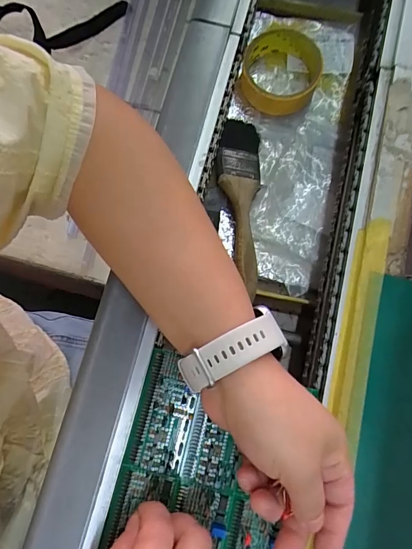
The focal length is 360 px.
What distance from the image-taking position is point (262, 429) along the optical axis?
19.3 centimetres

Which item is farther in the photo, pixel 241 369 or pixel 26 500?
pixel 26 500

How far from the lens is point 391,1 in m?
0.347

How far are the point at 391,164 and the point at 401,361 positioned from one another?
6.32 inches

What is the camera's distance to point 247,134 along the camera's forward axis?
1.275 feet

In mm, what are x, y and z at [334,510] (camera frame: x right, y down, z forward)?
(76, 139, 212)

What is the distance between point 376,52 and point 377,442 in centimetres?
34.4

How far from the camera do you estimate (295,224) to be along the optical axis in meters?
0.378

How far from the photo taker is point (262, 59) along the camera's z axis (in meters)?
0.431

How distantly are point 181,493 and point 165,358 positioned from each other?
0.307 feet

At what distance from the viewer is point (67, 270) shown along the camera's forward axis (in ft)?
1.691

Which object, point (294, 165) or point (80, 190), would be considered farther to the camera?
point (294, 165)

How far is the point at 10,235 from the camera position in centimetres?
26.2

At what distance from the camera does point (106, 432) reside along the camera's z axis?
253mm

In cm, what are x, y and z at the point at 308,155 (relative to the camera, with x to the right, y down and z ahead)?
(11.4, -13.3, 40.2)

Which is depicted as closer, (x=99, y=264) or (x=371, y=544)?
(x=371, y=544)

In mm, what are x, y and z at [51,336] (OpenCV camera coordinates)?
(-187, 75, 438)

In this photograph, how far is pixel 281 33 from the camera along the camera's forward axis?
41.1cm

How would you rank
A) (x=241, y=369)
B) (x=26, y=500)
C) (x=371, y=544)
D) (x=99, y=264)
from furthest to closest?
(x=99, y=264), (x=26, y=500), (x=371, y=544), (x=241, y=369)

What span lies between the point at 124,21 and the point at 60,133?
0.507 m

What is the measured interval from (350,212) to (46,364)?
35.2cm

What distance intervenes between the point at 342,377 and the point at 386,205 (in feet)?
0.462

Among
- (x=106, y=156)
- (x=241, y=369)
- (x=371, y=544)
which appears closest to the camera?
(x=241, y=369)
